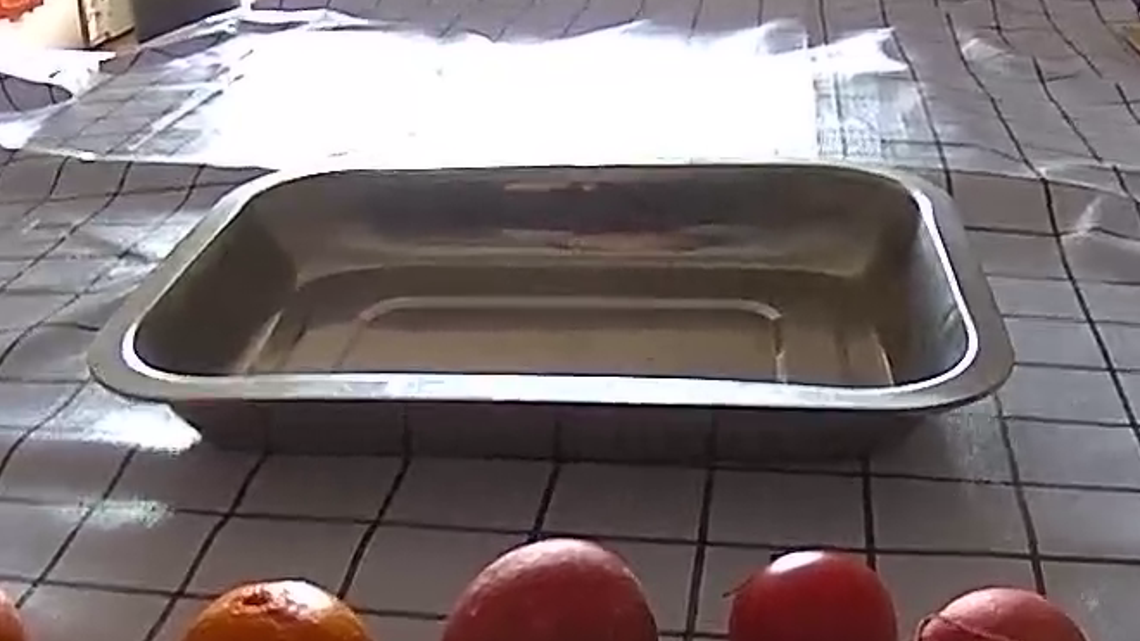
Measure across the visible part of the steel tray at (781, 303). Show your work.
Real size ≈ 25.3 cm
Edge pixels: (110, 320), (993, 306)
Size in the image = √((993 − 110)² + (320 − 306)²) = 883 px
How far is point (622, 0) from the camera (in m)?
0.844
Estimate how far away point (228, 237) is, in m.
0.421
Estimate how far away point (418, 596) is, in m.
0.296
